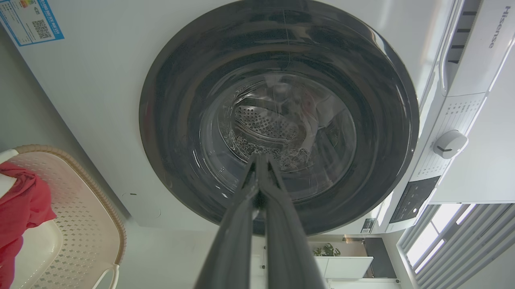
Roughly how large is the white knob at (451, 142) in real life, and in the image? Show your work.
Actual size ~ 5.1 cm
Endpoints: (439, 155), (461, 133)
Apparent size = sqrt((461 - 439)**2 + (155 - 133)**2) = 31 px
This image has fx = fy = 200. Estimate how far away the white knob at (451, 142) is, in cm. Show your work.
Depth = focal length * actual size / apparent size = 200 * 5.1 / 31 = 32.9 cm
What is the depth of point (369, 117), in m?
0.30
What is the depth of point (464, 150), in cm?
36.1
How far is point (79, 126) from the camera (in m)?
0.39
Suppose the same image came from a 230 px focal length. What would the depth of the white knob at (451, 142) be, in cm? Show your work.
Depth = focal length * actual size / apparent size = 230 * 5.1 / 31 = 37.8 cm
